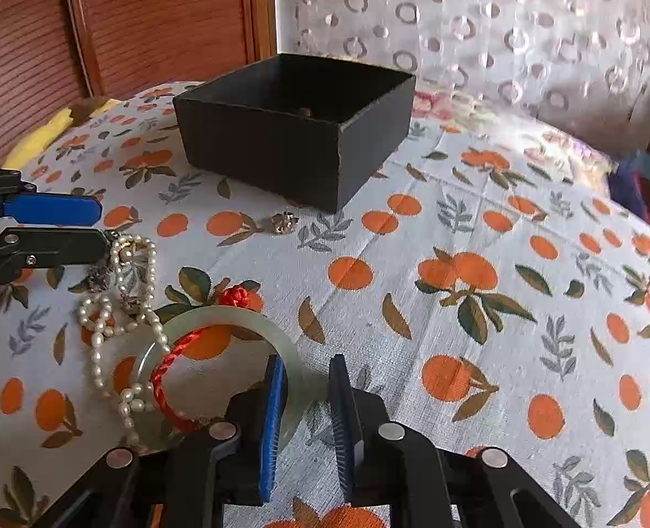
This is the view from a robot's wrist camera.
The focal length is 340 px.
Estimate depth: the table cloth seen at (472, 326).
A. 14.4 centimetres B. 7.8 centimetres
A
